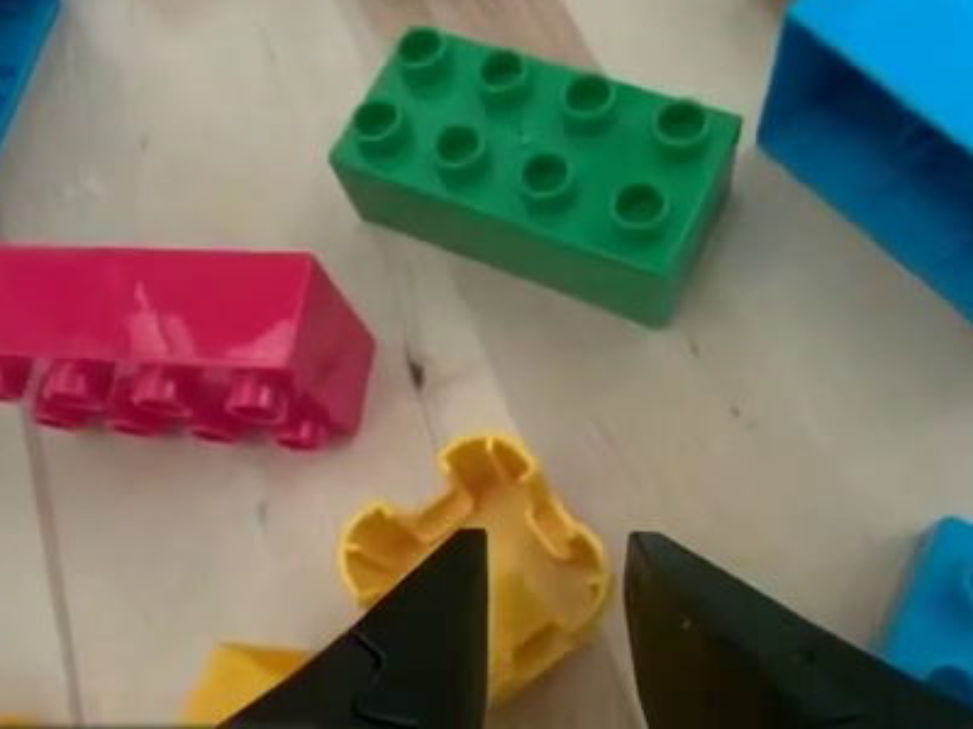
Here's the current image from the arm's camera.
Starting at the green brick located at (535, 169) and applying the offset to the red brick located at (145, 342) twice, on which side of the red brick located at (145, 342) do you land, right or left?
left
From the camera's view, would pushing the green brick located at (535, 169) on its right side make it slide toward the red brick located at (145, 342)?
yes
